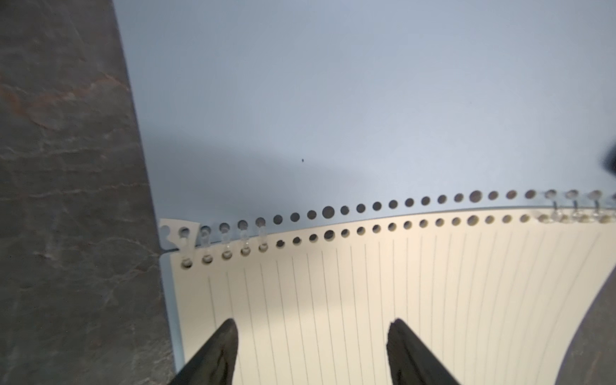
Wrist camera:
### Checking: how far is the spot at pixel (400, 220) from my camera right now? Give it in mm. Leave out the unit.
134

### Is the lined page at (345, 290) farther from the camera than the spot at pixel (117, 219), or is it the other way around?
lined page at (345, 290)

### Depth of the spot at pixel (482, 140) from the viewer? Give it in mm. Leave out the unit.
133

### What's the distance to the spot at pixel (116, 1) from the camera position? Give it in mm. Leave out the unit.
131

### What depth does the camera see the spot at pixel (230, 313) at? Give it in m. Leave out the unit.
0.132

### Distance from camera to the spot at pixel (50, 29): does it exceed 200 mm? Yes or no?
No

